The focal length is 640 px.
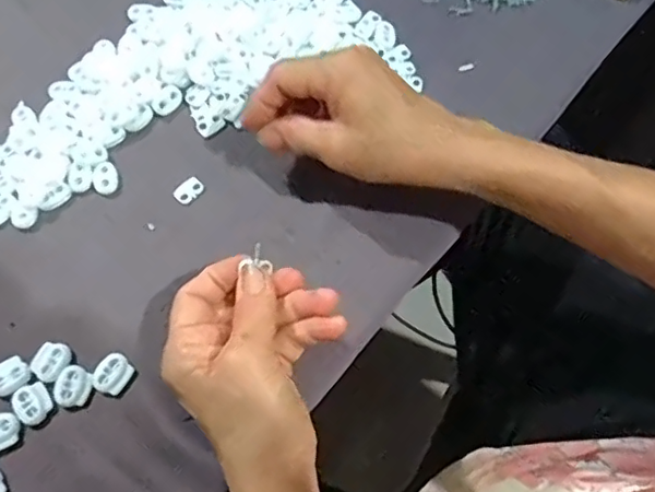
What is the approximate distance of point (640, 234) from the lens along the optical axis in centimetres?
33.0

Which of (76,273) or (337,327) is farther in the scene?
(76,273)

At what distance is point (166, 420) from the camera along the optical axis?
0.349 meters

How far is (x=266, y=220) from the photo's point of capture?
0.394m

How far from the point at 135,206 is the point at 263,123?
100 mm

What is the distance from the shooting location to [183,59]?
438 mm

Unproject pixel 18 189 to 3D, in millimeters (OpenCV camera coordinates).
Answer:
(-197, -36, 404)

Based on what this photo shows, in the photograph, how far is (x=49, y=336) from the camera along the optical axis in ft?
1.199

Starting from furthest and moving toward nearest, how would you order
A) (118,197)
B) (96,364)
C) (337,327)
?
(118,197), (96,364), (337,327)

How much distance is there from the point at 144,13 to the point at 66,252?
7.42 inches

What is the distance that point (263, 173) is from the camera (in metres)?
0.415

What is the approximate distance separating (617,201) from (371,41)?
0.211m

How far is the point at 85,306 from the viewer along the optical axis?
375 mm

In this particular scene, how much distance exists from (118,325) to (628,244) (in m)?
0.282

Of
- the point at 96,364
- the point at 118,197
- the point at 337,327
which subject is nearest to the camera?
the point at 337,327

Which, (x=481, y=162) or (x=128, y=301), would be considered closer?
(x=481, y=162)

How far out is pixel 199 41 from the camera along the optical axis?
441 millimetres

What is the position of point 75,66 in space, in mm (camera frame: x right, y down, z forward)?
(-175, -125, 442)

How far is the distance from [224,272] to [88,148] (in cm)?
14.9

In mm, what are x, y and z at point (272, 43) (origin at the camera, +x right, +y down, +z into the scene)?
(-38, -140, 443)

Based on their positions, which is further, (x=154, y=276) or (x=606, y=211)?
(x=154, y=276)

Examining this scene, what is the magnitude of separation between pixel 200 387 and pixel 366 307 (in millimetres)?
114

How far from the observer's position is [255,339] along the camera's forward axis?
30.3cm
